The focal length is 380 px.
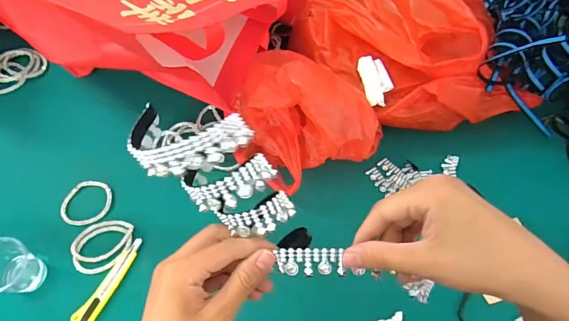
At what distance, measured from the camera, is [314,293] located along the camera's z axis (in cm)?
52.9

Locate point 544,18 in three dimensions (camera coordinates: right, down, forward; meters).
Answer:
(0.381, -0.208, 0.560)

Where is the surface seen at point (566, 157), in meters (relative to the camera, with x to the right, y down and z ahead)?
(0.446, -0.005, 0.605)

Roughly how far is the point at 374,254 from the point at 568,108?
1.776 feet

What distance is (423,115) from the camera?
570 mm

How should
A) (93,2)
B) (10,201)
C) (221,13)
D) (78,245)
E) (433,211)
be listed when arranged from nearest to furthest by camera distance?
(433,211) < (93,2) < (221,13) < (78,245) < (10,201)

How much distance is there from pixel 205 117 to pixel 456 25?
0.40 m

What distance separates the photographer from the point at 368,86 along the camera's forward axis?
0.57 metres

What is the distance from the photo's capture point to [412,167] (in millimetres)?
596

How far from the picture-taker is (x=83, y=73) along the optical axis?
65.3 cm

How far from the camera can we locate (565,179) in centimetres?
60.2

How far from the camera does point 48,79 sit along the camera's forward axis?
661mm

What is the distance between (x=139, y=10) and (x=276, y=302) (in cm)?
40.3

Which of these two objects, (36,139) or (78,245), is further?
(36,139)

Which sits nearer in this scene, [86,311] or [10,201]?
[86,311]

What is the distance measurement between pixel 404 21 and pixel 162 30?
366 mm

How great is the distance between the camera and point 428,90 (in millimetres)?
537

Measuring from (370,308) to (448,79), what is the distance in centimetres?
32.9

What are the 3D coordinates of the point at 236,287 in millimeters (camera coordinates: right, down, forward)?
(-32, 84, 253)

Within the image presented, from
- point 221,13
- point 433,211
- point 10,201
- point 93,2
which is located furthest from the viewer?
point 10,201

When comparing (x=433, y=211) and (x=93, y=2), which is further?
(x=93, y=2)

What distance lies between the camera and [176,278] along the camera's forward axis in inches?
9.29

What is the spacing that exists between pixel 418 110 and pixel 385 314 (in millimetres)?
289
